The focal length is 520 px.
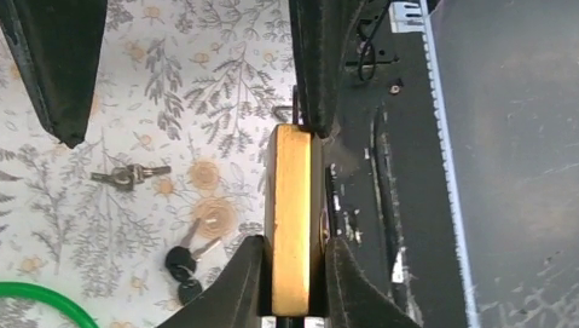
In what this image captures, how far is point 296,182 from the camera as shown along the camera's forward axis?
0.121 meters

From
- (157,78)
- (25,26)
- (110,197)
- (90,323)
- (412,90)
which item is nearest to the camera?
(25,26)

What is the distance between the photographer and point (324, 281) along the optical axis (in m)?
0.117

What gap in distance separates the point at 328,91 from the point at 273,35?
0.437m

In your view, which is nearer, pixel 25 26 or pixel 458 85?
pixel 25 26

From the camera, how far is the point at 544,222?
1.737 feet

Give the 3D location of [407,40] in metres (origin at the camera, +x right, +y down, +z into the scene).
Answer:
(0.128, -0.132, 0.560)

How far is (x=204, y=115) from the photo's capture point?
20.01 inches

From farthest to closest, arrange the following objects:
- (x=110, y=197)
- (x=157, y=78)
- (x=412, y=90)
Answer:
(x=412, y=90)
(x=157, y=78)
(x=110, y=197)

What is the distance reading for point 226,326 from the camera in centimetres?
8.3

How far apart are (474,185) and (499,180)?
0.098 ft

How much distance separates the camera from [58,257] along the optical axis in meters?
0.456

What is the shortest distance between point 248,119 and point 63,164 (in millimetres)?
175

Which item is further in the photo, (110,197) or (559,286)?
(559,286)

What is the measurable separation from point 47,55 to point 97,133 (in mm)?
375

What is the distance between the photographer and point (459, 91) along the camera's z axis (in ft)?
1.820

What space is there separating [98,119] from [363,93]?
0.260 meters

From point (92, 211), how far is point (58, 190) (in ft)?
0.116

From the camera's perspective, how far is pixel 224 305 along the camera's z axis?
0.092 metres

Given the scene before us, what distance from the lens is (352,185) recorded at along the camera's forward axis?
1.674 feet

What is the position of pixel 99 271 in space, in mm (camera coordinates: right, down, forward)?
(-166, 95, 457)

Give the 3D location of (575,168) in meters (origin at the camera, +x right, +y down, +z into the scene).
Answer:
(0.310, 0.005, 0.551)

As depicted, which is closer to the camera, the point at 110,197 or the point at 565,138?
the point at 110,197
